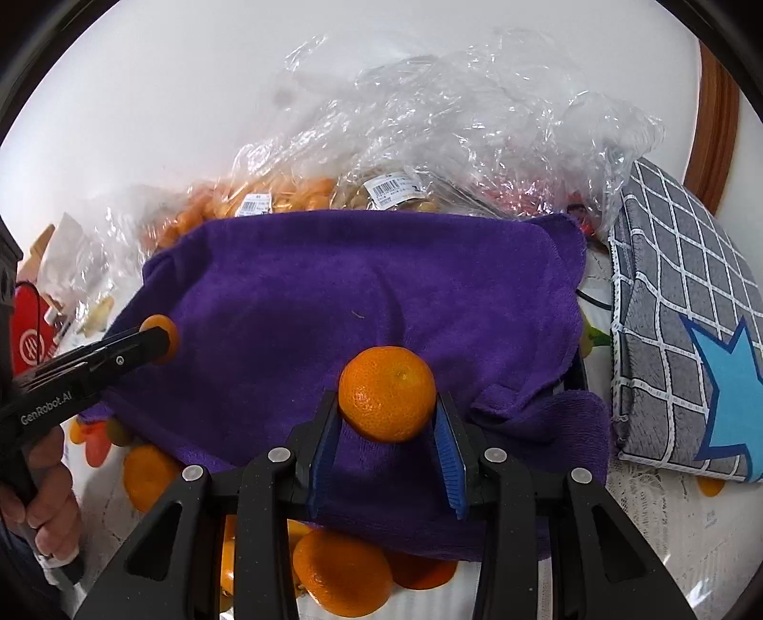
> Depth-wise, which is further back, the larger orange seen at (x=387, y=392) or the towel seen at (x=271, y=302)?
The towel.
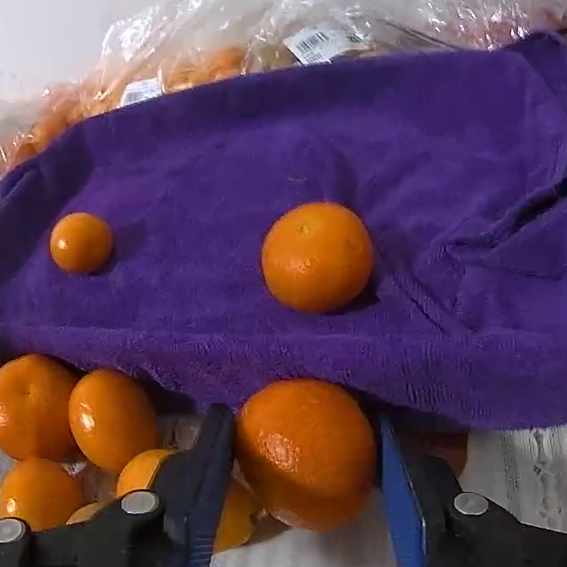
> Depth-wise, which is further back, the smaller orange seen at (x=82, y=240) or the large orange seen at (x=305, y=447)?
The smaller orange.
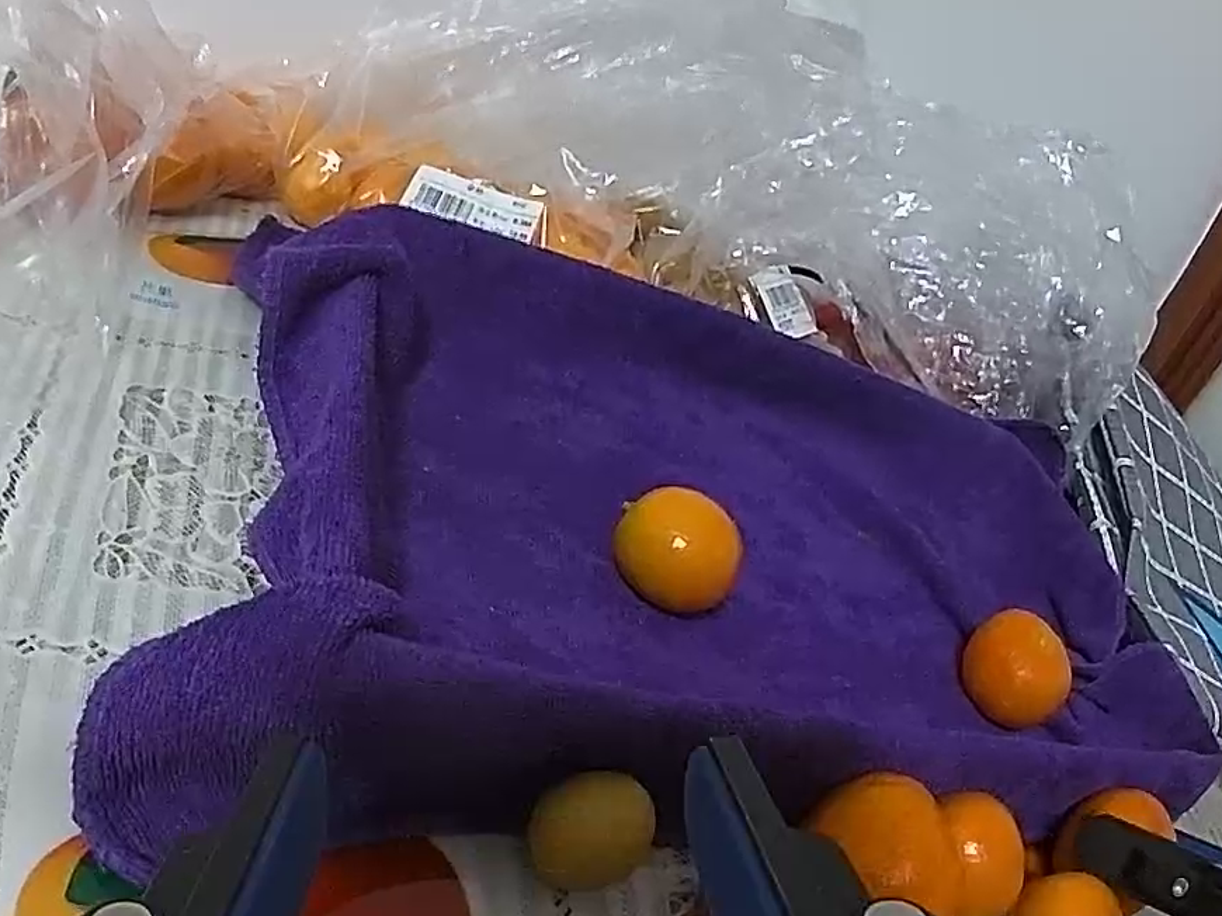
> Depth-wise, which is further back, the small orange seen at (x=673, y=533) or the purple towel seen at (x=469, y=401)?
The purple towel.
